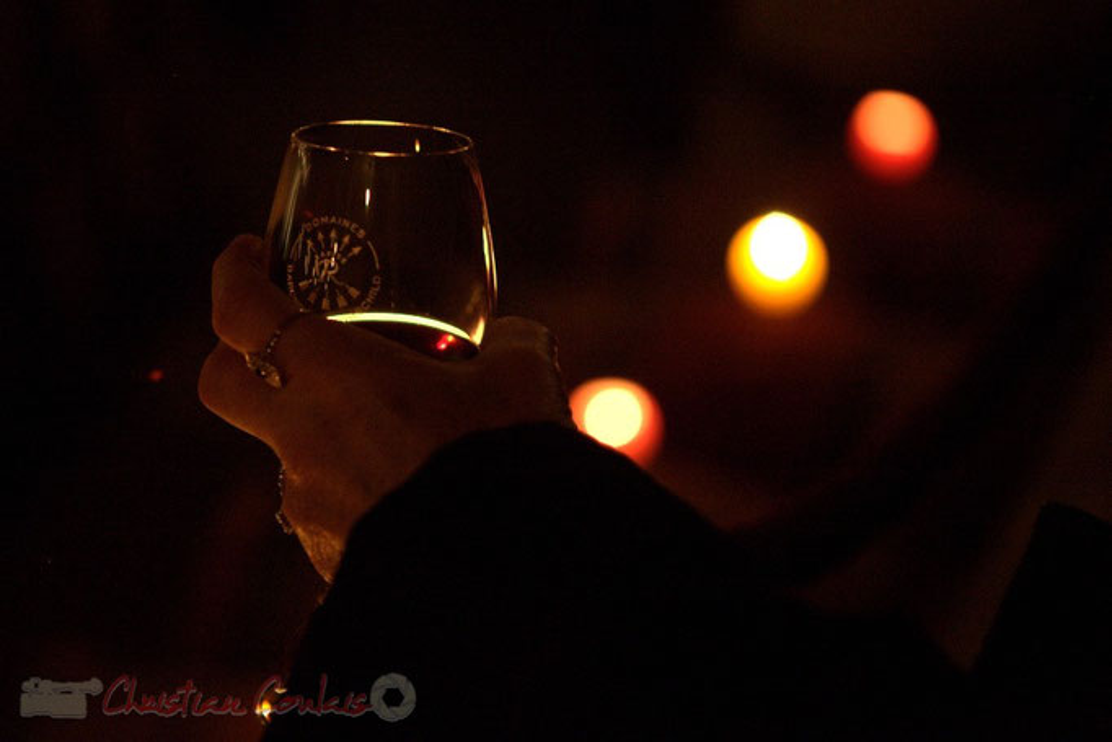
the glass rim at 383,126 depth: 48.4 centimeters
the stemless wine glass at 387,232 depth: 46.4 centimeters
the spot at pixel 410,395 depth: 43.2 centimeters
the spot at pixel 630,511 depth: 40.1 centimeters
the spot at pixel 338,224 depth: 45.8 centimeters
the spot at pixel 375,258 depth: 46.9 centimeters
